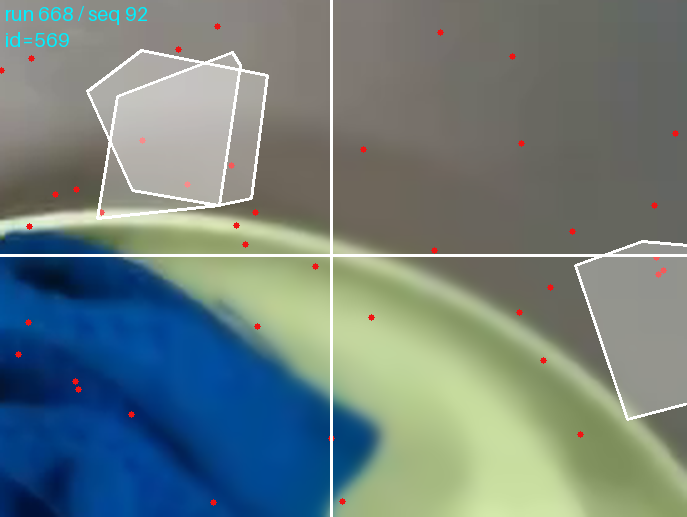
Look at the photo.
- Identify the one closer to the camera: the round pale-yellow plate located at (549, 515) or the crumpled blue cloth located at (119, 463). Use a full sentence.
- Of the round pale-yellow plate located at (549, 515) and the crumpled blue cloth located at (119, 463), the one in front from the camera's view is the crumpled blue cloth.
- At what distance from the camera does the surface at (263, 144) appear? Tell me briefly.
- The surface at (263, 144) is at a depth of 5.4 inches.
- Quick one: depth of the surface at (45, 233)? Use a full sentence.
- The distance from the camera to the surface at (45, 233) is 5.2 inches.
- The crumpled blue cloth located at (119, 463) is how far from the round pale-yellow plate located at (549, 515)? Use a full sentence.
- The round pale-yellow plate located at (549, 515) and the crumpled blue cloth located at (119, 463) sit about 2.7 inches from each other.
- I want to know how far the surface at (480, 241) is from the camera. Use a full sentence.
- The camera is separated from the surface at (480, 241) by 5.5 inches.
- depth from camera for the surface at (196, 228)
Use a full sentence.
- The distance from the camera to the surface at (196, 228) comes out to 5.2 inches.
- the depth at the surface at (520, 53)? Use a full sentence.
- From the viewpoint of this photo, the surface at (520, 53) is 5.3 inches away.
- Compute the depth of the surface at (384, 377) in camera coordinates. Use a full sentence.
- The distance from the camera to the surface at (384, 377) is 5.7 inches.
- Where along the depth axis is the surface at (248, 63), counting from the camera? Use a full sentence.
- Measured from the camera, the surface at (248, 63) is 5.3 inches away.
